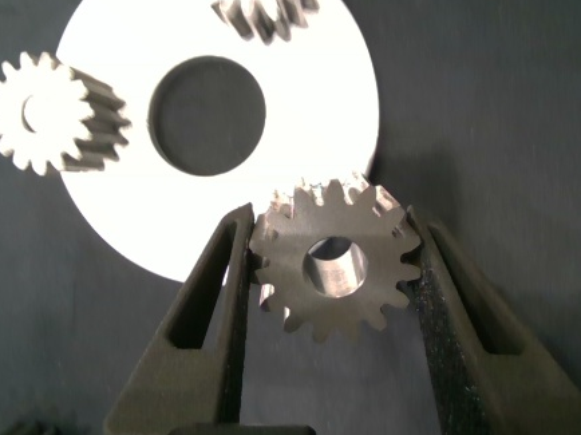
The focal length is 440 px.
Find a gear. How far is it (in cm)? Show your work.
Position in the image: (58, 121)
Edge pixels: (29, 165), (79, 71)
Size in pixels = √((79 − 29)² + (165 − 71)²) = 106 px
True size ≈ 3.9 cm
Depth = focal length × true size / size in pixels = 440 × 3.9 / 106 = 16.2 cm
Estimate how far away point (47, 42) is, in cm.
19.1
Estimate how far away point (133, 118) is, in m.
0.180
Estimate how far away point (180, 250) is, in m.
0.184
